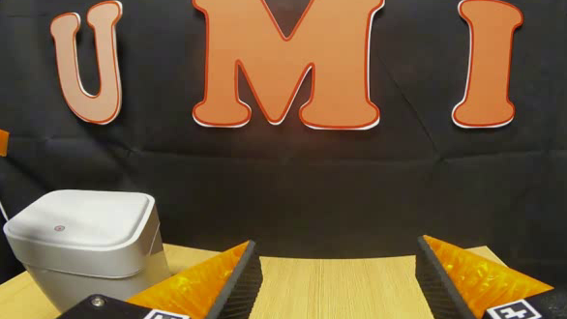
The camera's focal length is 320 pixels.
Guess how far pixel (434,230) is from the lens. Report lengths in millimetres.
637 millimetres.
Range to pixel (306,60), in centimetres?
55 centimetres.
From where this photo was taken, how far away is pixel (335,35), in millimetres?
522 millimetres.
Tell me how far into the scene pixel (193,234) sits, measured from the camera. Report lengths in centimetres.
72 centimetres.
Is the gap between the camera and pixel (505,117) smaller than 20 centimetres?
No.
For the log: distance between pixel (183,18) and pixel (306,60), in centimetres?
28 centimetres.
